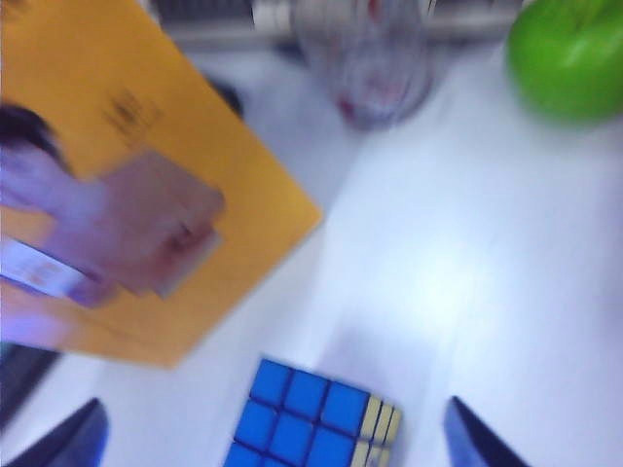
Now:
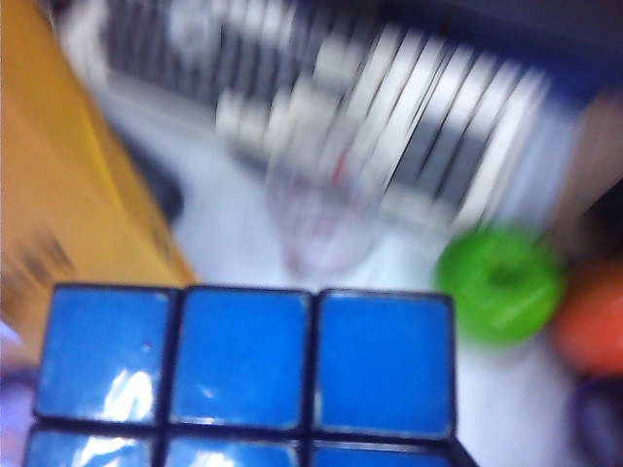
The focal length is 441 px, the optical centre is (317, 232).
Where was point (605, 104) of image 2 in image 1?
out of view
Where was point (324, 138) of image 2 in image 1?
out of view
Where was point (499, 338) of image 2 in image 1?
[607, 95]
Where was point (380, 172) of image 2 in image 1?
out of view
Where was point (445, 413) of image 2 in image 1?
on the gripper
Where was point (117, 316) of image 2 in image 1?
moved
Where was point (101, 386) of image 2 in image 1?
out of view
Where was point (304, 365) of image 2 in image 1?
moved
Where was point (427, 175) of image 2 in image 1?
out of view
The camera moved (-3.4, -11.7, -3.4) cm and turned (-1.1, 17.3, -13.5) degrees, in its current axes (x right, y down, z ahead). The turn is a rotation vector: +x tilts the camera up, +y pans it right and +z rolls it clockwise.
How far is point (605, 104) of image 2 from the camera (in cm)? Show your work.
Same point in image 1: out of view, so can't triangulate
Estimated depth ≈ 39.9 cm
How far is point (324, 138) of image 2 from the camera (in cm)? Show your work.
Same point in image 1: out of view, so can't triangulate
Estimated depth ≈ 34.2 cm
